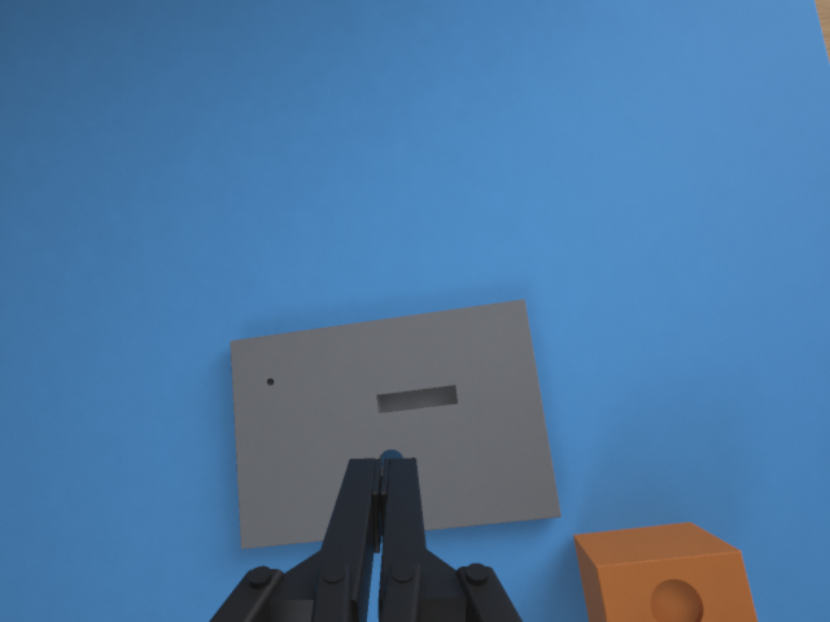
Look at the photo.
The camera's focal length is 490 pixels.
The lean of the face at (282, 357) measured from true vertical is 90 deg.
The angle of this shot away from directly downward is 12 deg.
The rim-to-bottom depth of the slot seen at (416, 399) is 0.8 cm.
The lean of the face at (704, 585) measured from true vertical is 89 deg.
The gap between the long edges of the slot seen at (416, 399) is 1.1 cm.
